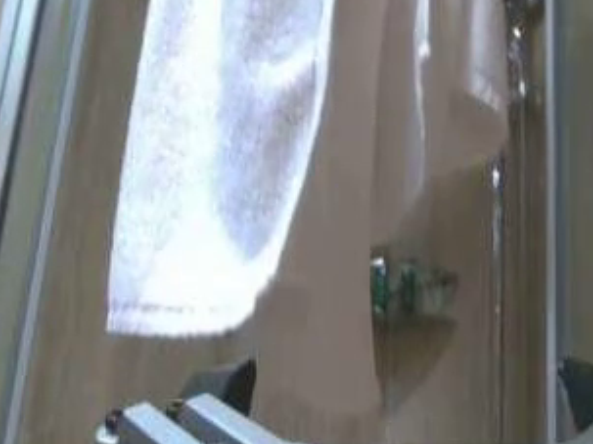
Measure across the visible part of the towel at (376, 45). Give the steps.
Real size ≈ 28.8 cm
Endpoints: (150, 10), (503, 66)
Size in pixels = √((503 − 150)² + (66 − 10)²) = 357 px
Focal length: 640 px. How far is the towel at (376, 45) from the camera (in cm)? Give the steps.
Distance = focal length × real size / size in pixels = 640 × 28.8 / 357 = 51.6 cm
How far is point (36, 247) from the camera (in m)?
0.681
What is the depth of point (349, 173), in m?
0.459
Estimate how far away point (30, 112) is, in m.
0.729
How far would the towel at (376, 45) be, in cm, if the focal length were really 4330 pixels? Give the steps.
Distance = focal length × real size / size in pixels = 4330 × 28.8 / 357 = 349.3 cm
